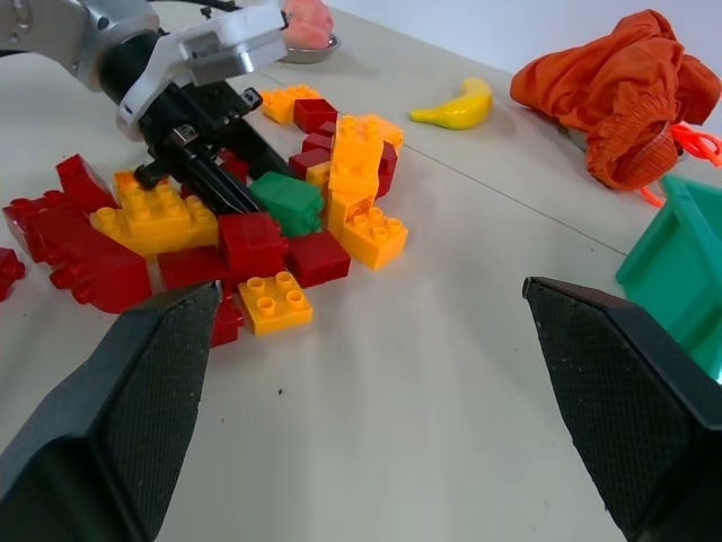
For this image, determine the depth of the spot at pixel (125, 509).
roughly 6.1 centimeters
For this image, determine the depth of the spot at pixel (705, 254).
roughly 22.8 centimeters
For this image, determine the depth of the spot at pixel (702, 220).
roughly 25.0 centimeters
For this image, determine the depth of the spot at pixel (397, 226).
roughly 28.5 centimeters
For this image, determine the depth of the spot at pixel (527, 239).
roughly 34.3 centimeters
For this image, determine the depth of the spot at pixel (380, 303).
roughly 26.6 centimeters
